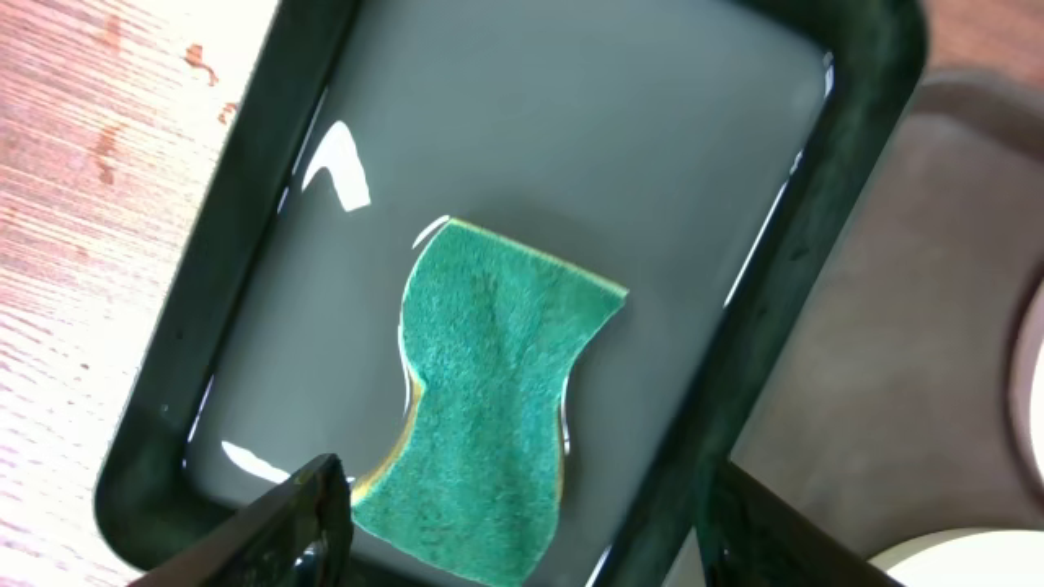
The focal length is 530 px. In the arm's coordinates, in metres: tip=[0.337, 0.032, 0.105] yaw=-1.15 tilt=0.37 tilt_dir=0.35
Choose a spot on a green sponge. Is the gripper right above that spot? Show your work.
Green sponge: pixel (506, 308)
Where the gripper would land: (513, 374)
Gap right in the picture: about -0.002 m
Gap up in the picture: about 0.022 m
Picture right, in the arm's axes = (cos(yaw), sin(yaw)) = (cos(-1.15), sin(-1.15)) = (0.408, -0.913)
Picture up, in the arm's axes = (-sin(yaw), cos(yaw)) = (0.913, 0.408)
Move = gap right * picture right + gap up * picture up = -0.002 * (0.408, -0.913) + 0.022 * (0.913, 0.408) = (0.019, 0.011) m
Target = tip + move = (0.337, 0.032) + (0.019, 0.011) = (0.356, 0.043) m
Distance to move = sqrt(0.019^2 + 0.011^2) = 0.022 m
Lined up (within 0.02 m)? 0.022 >= 0.02, so no
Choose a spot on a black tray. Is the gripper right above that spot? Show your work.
Black tray: pixel (712, 504)
Where the gripper would land: (513, 374)
Gap right in the picture: about 0.032 m
Gap up in the picture: about 0.000 m
Picture right, in the arm's axes = (cos(yaw), sin(yaw)) = (cos(-1.15), sin(-1.15)) = (0.408, -0.913)
Picture up, in the arm's axes = (-sin(yaw), cos(yaw)) = (0.913, 0.408)
Move = gap right * picture right + gap up * picture up = 0.032 * (0.408, -0.913) + 0.000 * (0.913, 0.408) = (0.013, -0.029) m
Target = tip + move = (0.337, 0.032) + (0.013, -0.029) = (0.350, 0.003) m
Distance to move = sqrt(0.013^2 + (-0.029)^2) = 0.032 m
Lined up (within 0.02 m)? 0.032 >= 0.02, so no
